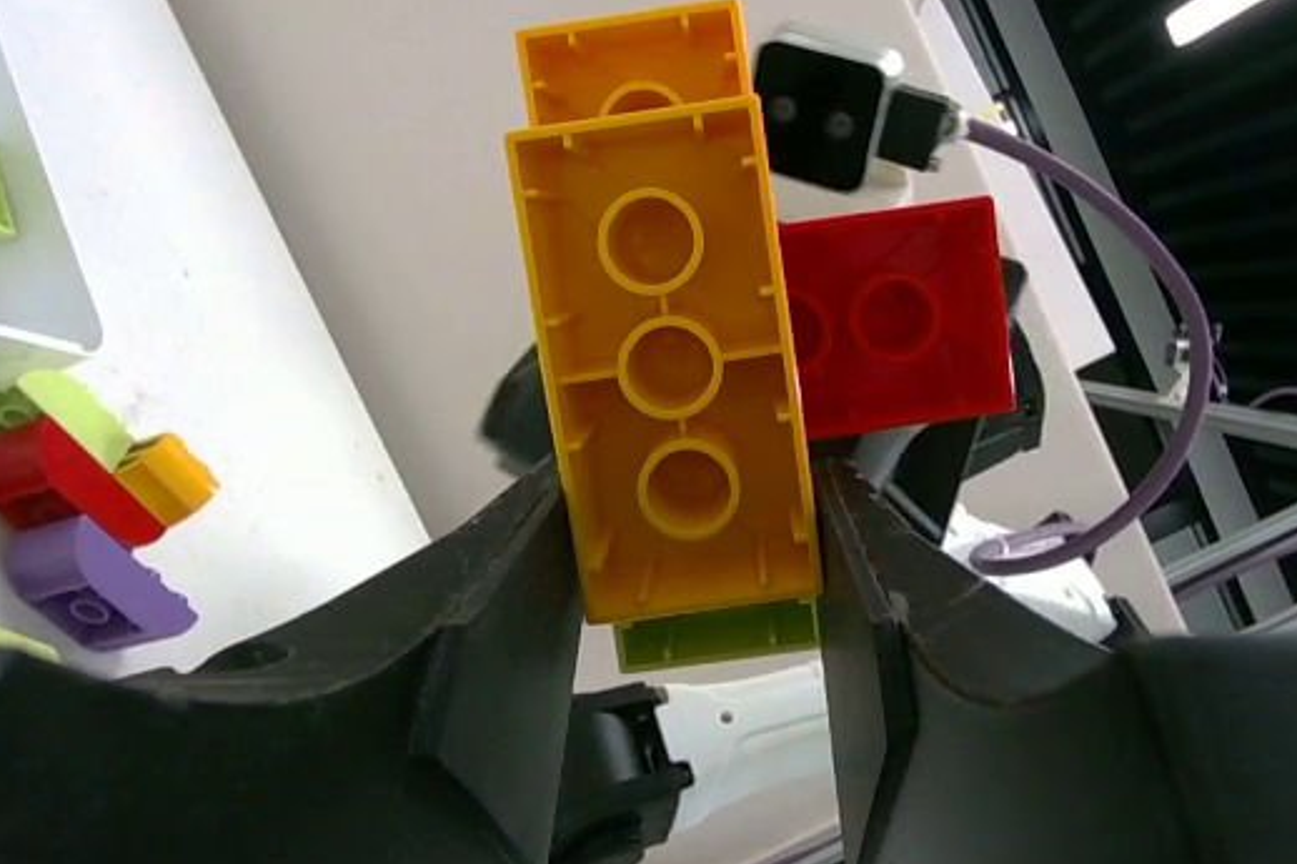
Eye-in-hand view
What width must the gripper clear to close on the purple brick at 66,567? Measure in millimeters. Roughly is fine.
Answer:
37 millimetres
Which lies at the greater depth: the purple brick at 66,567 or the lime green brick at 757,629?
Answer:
The purple brick
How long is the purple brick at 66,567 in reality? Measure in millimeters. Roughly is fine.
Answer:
60 millimetres
